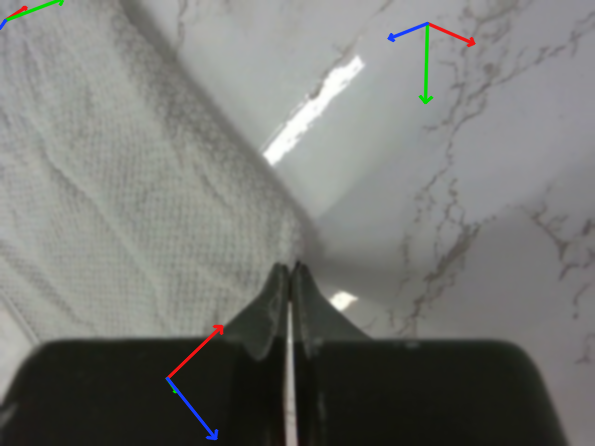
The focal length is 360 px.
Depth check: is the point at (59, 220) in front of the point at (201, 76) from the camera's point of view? No.
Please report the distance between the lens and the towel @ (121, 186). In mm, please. 181 mm.
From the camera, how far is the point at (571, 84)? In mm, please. 100 mm.
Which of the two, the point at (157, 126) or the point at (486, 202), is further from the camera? The point at (157, 126).
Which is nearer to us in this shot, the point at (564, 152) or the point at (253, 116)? The point at (564, 152).
